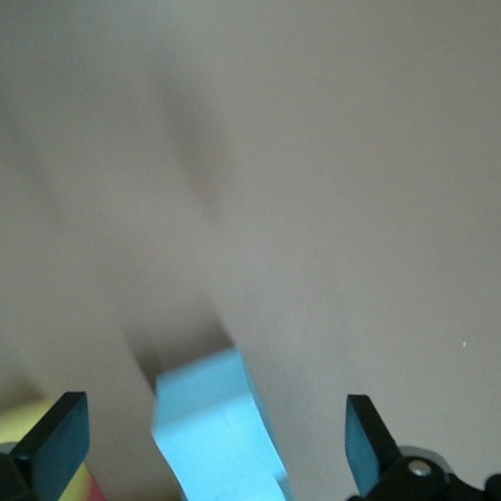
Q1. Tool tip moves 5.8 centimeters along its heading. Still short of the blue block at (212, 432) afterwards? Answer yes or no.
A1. Yes

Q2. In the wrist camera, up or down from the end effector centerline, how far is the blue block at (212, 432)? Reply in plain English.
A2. Seen from the wrist camera, the blue block at (212, 432) sits off the gripper axis vertically, at 4.4 centimeters down.

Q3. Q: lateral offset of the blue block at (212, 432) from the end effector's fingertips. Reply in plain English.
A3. In the left-right direction, the blue block at (212, 432) is displaced from the claw by 0.8 centimeters to the left.

